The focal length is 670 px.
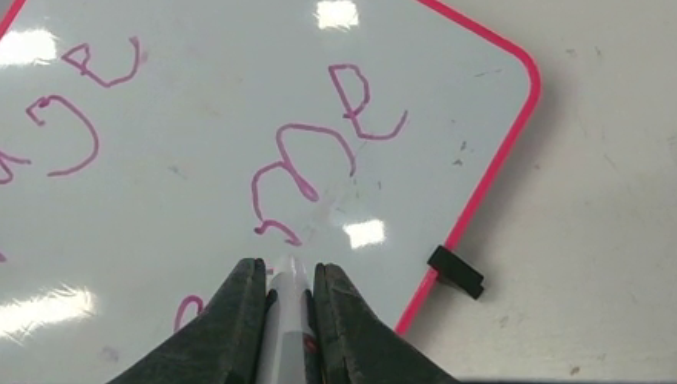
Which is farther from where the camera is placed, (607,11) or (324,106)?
(607,11)

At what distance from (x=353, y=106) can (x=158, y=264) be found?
0.145 metres

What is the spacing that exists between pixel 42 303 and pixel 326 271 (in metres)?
0.297

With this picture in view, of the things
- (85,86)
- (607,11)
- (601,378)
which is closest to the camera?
(601,378)

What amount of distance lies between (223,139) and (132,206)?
6.6cm

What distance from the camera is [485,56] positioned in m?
0.393

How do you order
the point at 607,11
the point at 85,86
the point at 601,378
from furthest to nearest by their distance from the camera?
the point at 607,11, the point at 85,86, the point at 601,378

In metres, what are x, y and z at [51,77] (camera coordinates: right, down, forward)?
(-0.171, -0.068, 0.386)

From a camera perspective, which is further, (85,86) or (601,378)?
(85,86)

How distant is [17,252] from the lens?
37.7 centimetres

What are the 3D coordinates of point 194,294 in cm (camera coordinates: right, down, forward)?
(-8.3, 5.8, 37.8)

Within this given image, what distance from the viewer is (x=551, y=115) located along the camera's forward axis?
1.373 feet

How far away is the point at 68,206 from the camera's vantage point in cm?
38.0

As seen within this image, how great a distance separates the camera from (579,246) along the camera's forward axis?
0.381 metres

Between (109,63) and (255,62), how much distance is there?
8.7cm

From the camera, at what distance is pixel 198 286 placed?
1.240 feet

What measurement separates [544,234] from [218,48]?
21.9cm

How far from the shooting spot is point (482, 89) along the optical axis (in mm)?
391

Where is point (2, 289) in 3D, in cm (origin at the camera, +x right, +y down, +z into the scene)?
(-19.5, 5.7, 37.5)

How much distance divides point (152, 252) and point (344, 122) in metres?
0.134

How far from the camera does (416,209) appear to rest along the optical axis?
385 millimetres

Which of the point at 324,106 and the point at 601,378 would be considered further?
the point at 324,106

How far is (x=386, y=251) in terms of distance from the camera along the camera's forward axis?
0.382 meters
